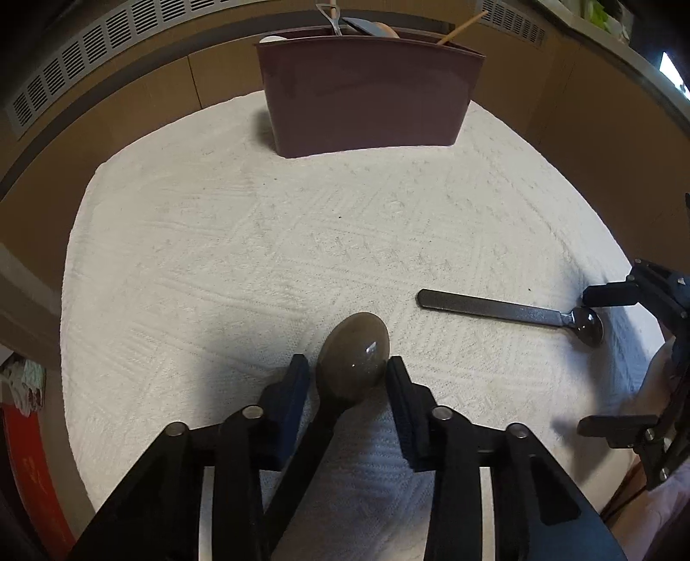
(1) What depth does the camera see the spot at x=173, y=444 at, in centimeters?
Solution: around 5.8 cm
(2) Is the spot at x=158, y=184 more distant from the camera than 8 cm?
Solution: yes
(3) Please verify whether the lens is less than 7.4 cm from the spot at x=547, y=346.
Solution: no
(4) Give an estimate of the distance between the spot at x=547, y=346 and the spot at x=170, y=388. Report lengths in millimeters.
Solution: around 227 mm
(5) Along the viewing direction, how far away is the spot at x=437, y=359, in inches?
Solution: around 5.1 in
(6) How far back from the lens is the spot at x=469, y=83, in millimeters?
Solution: around 158 mm
